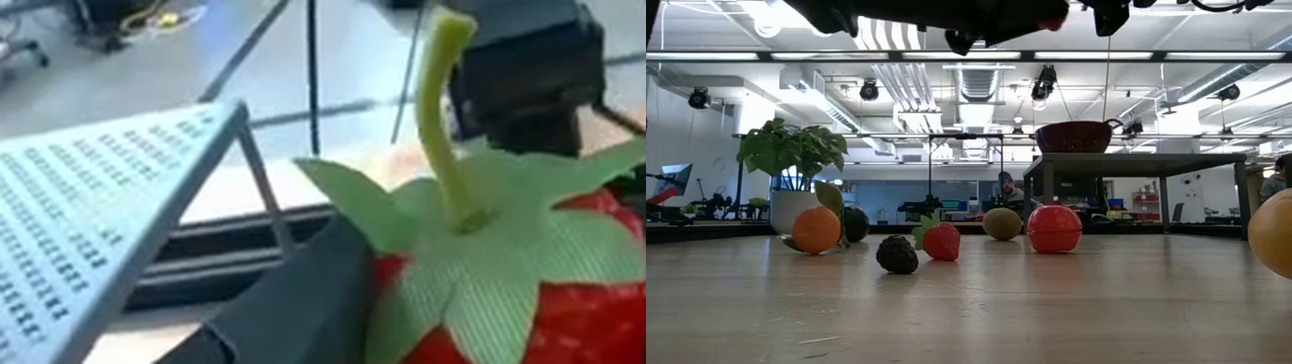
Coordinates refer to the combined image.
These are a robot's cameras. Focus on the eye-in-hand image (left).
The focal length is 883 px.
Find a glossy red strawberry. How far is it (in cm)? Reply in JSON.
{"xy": [527, 319], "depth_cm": 8.7}
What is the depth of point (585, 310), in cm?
8.8
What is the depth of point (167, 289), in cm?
56.0
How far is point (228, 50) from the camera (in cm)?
374.4
